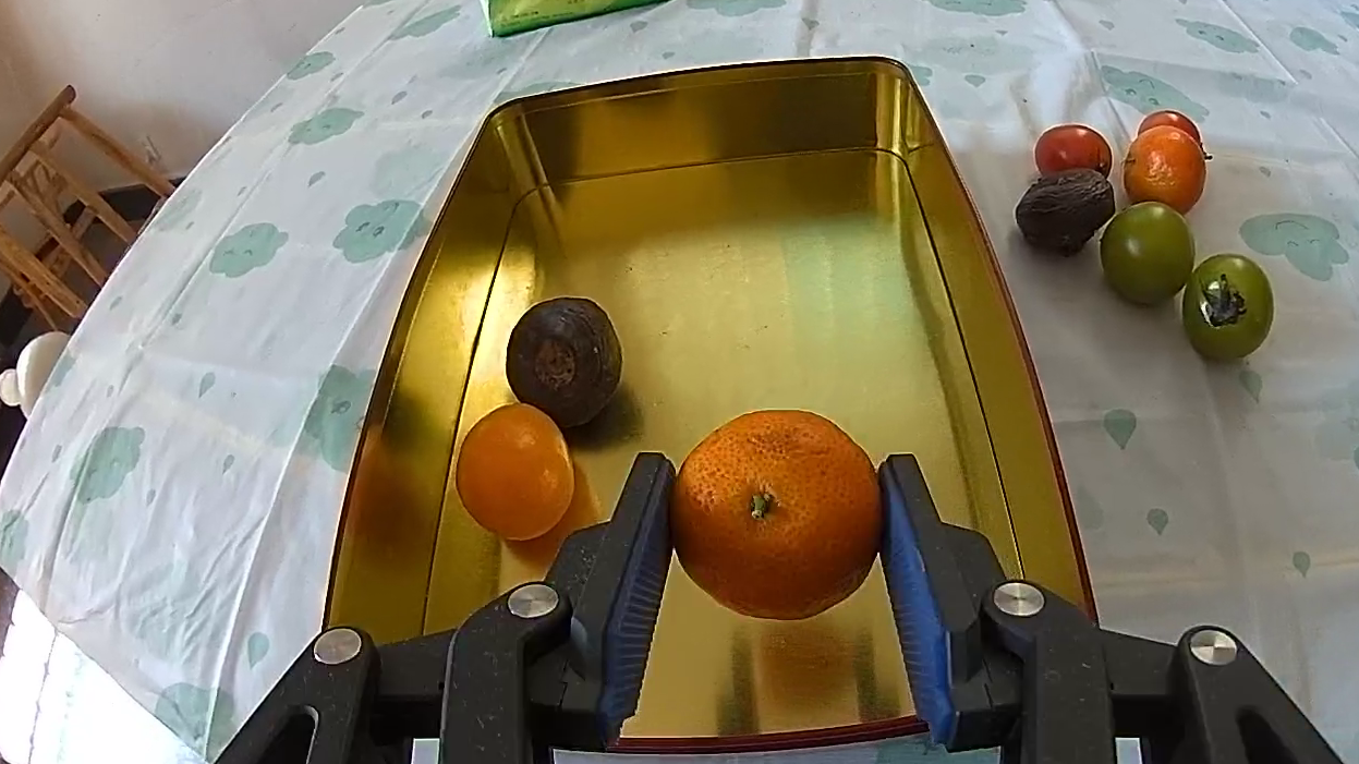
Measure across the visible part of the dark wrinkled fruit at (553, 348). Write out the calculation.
True size ~ 3.9 cm
Edge pixels: (515, 324), (617, 390)
Size in pixels = sqrt((617 - 515)**2 + (390 - 324)**2) = 121 px
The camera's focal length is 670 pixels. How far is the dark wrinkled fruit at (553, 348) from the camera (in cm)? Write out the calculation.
Depth = focal length * true size / size in pixels = 670 * 3.9 / 121 = 21.6 cm
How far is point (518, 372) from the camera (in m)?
0.201
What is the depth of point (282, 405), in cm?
22.3
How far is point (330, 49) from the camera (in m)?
0.478
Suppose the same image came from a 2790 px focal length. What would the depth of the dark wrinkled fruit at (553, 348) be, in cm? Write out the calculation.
Depth = focal length * true size / size in pixels = 2790 * 3.9 / 121 = 89.9 cm
